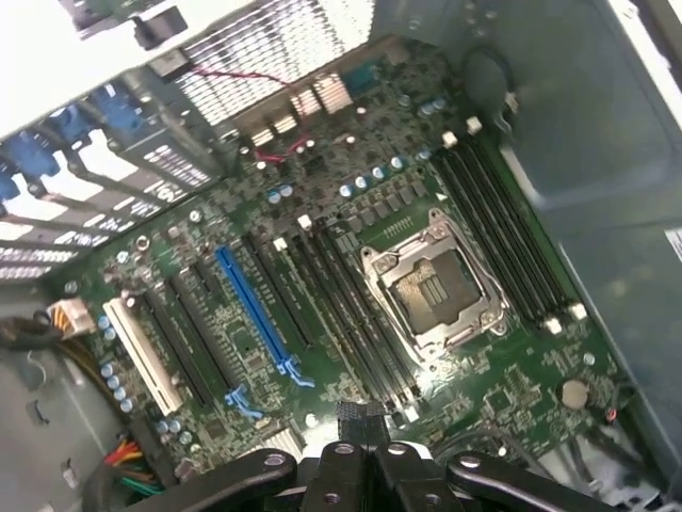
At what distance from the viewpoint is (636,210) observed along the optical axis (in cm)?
21.2

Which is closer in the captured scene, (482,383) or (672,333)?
(672,333)

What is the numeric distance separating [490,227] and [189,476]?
0.273 metres

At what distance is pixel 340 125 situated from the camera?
0.983 feet

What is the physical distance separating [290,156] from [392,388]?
179 mm

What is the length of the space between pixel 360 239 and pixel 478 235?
0.084 metres

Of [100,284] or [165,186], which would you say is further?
[100,284]

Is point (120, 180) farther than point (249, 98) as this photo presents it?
No

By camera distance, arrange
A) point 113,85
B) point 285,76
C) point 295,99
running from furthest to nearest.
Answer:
point 295,99 → point 285,76 → point 113,85

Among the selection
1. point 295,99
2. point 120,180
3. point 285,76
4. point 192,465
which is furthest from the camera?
point 192,465

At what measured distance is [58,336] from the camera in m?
0.247

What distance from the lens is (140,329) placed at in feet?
0.954

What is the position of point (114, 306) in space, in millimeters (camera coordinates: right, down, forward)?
(-150, 30, 278)

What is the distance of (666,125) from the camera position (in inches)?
6.68

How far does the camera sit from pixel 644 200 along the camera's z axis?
205 mm

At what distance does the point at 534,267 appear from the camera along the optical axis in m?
0.301

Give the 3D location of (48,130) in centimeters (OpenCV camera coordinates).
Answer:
(-12.4, -5.5, 17.7)

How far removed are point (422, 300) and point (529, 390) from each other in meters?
0.102

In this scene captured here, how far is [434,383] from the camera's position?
0.298 meters

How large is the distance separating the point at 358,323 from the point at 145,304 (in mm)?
147

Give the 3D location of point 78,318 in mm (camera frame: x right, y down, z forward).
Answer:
(-174, 38, 277)

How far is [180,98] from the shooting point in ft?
0.688

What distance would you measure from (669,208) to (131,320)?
318 millimetres
